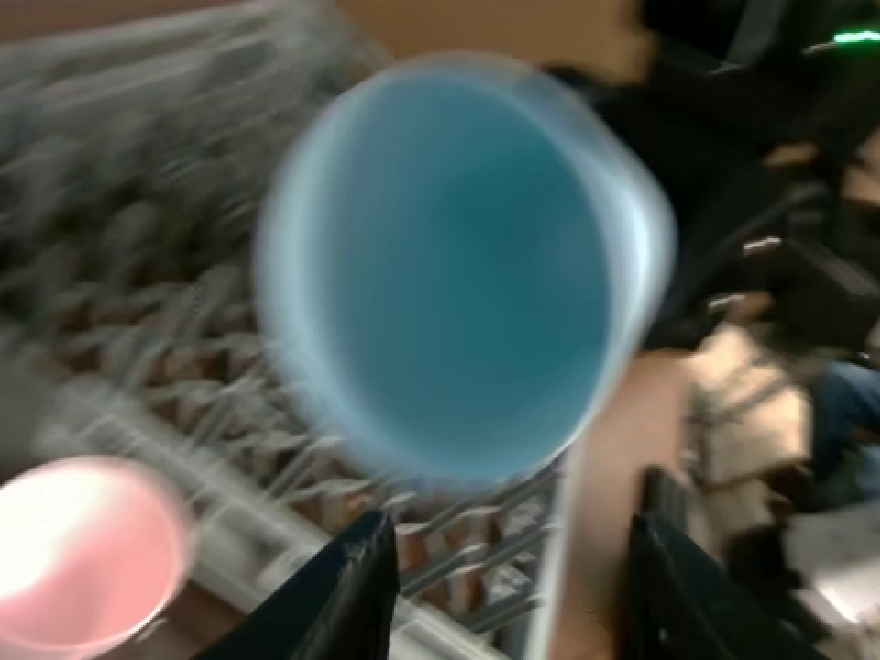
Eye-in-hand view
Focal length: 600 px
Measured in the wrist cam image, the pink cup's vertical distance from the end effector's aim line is 10.7 cm down.
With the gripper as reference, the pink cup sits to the left.
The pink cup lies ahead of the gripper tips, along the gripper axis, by 9.5 cm.
